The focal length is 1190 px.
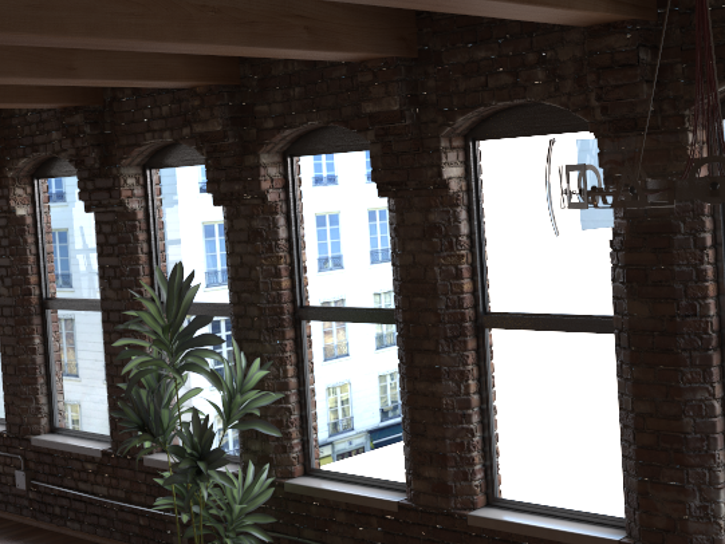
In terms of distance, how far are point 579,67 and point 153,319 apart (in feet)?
9.19

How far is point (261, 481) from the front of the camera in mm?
7333

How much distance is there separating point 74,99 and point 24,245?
1729mm

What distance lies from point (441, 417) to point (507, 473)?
46 cm

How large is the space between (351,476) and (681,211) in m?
4.98

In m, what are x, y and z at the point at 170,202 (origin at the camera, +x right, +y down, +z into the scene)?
(-1.30, -0.48, 8.30)

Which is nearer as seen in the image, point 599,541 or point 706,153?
point 706,153

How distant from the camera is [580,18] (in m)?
4.97

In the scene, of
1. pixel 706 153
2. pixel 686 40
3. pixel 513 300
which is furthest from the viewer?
pixel 513 300

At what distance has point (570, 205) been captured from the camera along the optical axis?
2698 millimetres

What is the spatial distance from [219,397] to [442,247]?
242cm

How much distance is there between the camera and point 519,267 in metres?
6.20

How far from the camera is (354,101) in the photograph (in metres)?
6.61

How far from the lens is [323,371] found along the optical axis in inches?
288

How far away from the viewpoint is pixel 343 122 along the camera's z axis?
6.68 m

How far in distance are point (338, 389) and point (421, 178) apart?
1589mm

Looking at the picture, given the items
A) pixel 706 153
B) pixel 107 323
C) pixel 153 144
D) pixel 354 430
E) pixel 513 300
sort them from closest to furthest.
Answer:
pixel 706 153 → pixel 513 300 → pixel 354 430 → pixel 153 144 → pixel 107 323

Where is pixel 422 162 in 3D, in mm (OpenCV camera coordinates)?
(321, -580, 6285)

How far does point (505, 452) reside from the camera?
20.9 feet

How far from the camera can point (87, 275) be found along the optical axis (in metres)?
9.10

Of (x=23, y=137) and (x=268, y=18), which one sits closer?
(x=268, y=18)

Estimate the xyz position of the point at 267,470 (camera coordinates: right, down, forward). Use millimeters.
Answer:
(-569, 1206, 7376)

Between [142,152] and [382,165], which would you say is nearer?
[382,165]
